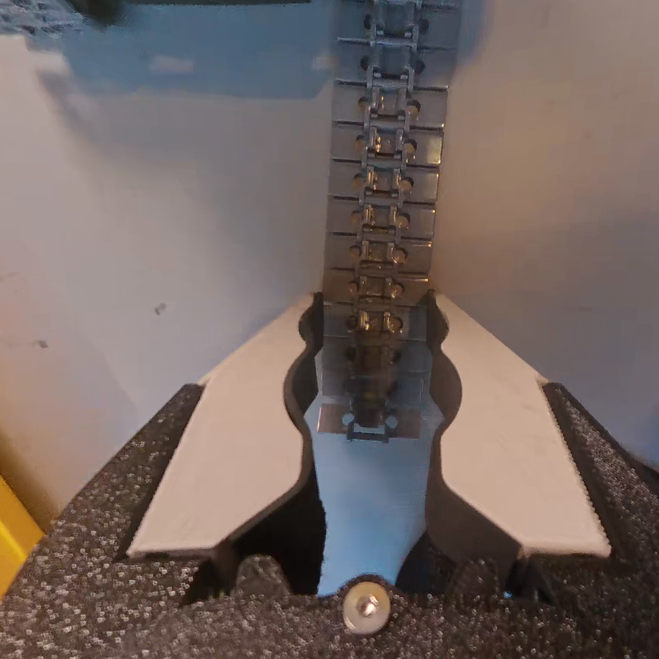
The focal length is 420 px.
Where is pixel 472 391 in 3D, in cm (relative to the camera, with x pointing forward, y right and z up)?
(8.9, 3.3, -1.4)

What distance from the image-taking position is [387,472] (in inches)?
6.52

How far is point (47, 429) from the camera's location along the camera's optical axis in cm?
18.7

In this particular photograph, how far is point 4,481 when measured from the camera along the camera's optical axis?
0.636 feet

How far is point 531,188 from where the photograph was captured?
0.457ft

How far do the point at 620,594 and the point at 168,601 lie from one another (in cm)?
6.1

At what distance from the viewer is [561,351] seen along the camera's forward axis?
0.15 meters

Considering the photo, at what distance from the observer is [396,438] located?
16.3 centimetres

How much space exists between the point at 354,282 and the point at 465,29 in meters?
0.09

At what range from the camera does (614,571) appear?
54mm

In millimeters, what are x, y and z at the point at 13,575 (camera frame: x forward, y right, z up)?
(159, -108, -87)

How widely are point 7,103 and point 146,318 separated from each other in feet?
0.29

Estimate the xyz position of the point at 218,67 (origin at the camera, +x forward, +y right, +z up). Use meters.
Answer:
(0.152, -0.036, 0.088)

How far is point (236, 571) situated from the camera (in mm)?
66

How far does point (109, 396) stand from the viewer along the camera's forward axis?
0.592ft
